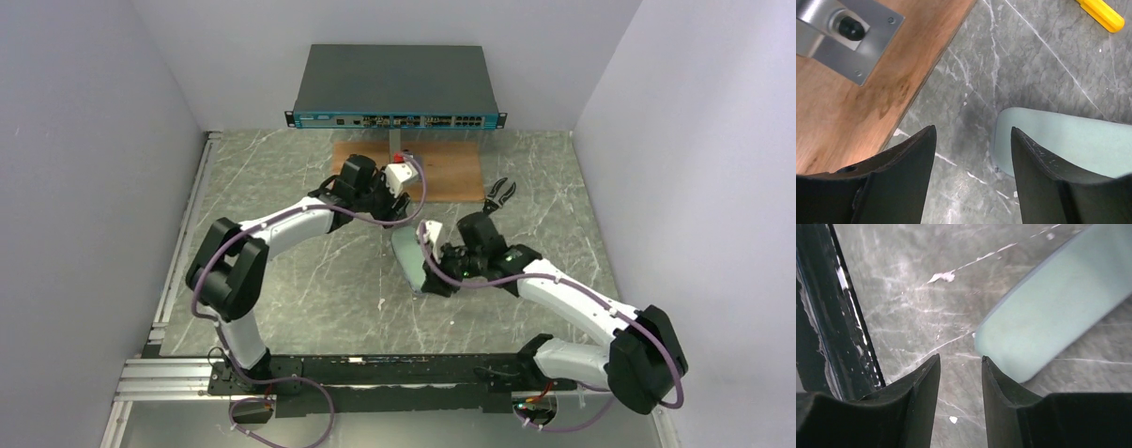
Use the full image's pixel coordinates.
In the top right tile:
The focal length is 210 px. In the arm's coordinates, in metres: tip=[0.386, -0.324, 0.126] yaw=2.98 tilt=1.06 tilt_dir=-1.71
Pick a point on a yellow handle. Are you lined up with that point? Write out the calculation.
Yellow handle: at (1094, 8)
Spot straight below the gripper: (981, 136)
Offset right in the image ≈ 0.137 m
Offset up in the image ≈ 0.154 m
Image right, in the arm's axes = (cos(yaw), sin(yaw)) = (cos(2.98), sin(2.98)) = (-0.987, 0.161)
Image up, in the arm's axes = (-sin(yaw), cos(yaw)) = (-0.161, -0.987)
Move = offset right × image right + offset up × image up = 0.137 × (-0.987, 0.161) + 0.154 × (-0.161, -0.987) = (-0.160, -0.130) m
New position = tip + move = (0.386, -0.324) + (-0.160, -0.130) = (0.226, -0.454) m
Distance to move = √((-0.160)² + (-0.130)²) = 0.206 m
Lined up (within 0.02 m)? 0.206 ≥ 0.02, so no
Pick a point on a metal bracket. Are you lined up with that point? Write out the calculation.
Metal bracket: at (831, 31)
Spot straight below the gripper: (981, 136)
Offset right in the image ≈ -0.147 m
Offset up in the image ≈ 0.103 m
Image right, in the arm's axes = (cos(yaw), sin(yaw)) = (cos(2.98), sin(2.98)) = (-0.987, 0.161)
Image up, in the arm's axes = (-sin(yaw), cos(yaw)) = (-0.161, -0.987)
Move = offset right × image right + offset up × image up = -0.147 × (-0.987, 0.161) + 0.103 × (-0.161, -0.987) = (0.129, -0.125) m
New position = tip + move = (0.386, -0.324) + (0.129, -0.125) = (0.515, -0.449) m
Distance to move = √(0.129² + (-0.125)²) = 0.180 m
Lined up (within 0.02 m)? 0.180 ≥ 0.02, so no
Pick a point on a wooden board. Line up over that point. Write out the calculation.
Wooden board: at (846, 100)
Spot straight below the gripper: (981, 136)
Offset right in the image ≈ -0.160 m
Offset up in the image ≈ 0.042 m
Image right, in the arm's axes = (cos(yaw), sin(yaw)) = (cos(2.98), sin(2.98)) = (-0.987, 0.161)
Image up, in the arm's axes = (-sin(yaw), cos(yaw)) = (-0.161, -0.987)
Move = offset right × image right + offset up × image up = -0.160 × (-0.987, 0.161) + 0.042 × (-0.161, -0.987) = (0.151, -0.067) m
New position = tip + move = (0.386, -0.324) + (0.151, -0.067) = (0.537, -0.391) m
Distance to move = √(0.151² + (-0.067)²) = 0.165 m
Lined up to begin with (within 0.02 m)? 0.165 ≥ 0.02, so no
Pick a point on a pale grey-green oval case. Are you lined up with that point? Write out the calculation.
Pale grey-green oval case: at (1089, 145)
Spot straight below the gripper: (981, 136)
Offset right in the image ≈ 0.103 m
Offset up in the image ≈ -0.009 m
Image right, in the arm's axes = (cos(yaw), sin(yaw)) = (cos(2.98), sin(2.98)) = (-0.987, 0.161)
Image up, in the arm's axes = (-sin(yaw), cos(yaw)) = (-0.161, -0.987)
Move = offset right × image right + offset up × image up = 0.103 × (-0.987, 0.161) + (-0.009) × (-0.161, -0.987) = (-0.100, 0.025) m
New position = tip + move = (0.386, -0.324) + (-0.100, 0.025) = (0.286, -0.299) m
Distance to move = √((-0.100)² + 0.025²) = 0.103 m
Lined up (within 0.02 m)? 0.103 ≥ 0.02, so no
